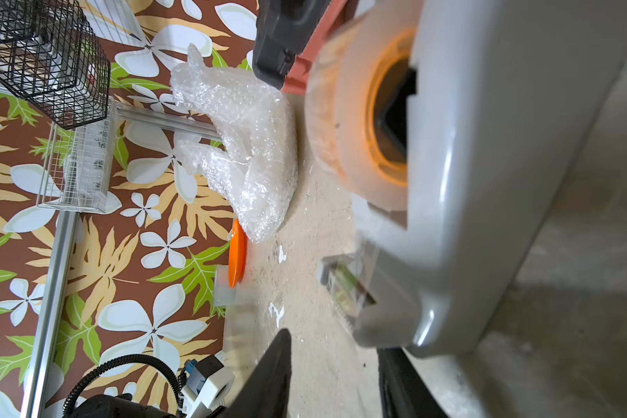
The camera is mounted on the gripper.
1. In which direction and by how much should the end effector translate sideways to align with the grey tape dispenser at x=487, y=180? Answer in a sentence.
The side-to-side move that centers the gripper on the grey tape dispenser at x=487, y=180 is 3.7 centimetres to the right.
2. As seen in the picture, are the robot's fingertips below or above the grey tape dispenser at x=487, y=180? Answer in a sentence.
In the picture, the robot's fingertips are below the grey tape dispenser at x=487, y=180.
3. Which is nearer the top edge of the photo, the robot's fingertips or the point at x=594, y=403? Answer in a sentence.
The robot's fingertips are nearer the top of the photo than the point at x=594, y=403.
